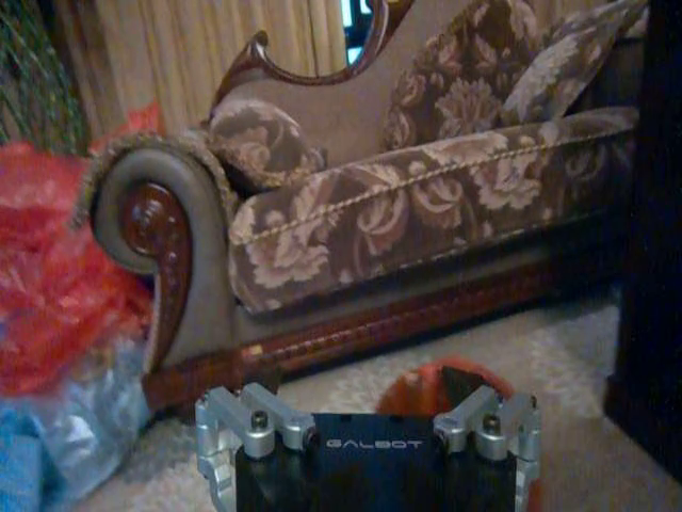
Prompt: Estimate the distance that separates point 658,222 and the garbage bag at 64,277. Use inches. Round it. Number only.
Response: 56

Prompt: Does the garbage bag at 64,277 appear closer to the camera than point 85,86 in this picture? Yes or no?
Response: Yes

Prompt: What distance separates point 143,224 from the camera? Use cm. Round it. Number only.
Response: 85

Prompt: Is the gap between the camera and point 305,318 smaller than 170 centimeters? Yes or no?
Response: Yes

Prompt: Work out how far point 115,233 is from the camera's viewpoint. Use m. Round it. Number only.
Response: 0.84

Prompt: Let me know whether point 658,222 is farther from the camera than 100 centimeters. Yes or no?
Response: No

